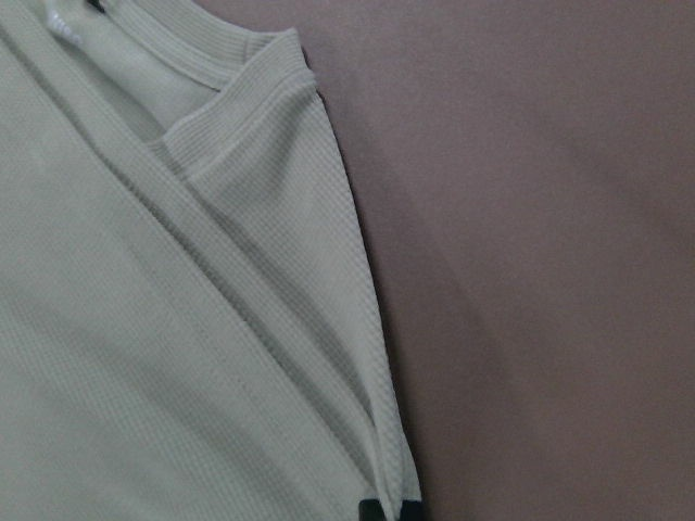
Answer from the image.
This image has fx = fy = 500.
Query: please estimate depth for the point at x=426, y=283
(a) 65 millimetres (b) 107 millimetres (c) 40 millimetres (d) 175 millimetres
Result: d
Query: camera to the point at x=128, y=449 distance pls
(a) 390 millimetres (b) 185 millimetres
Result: b
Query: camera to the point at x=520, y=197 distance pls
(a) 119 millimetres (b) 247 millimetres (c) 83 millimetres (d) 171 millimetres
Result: d
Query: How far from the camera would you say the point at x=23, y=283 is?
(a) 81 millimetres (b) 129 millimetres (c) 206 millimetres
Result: c
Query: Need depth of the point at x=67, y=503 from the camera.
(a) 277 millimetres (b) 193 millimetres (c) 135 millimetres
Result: b
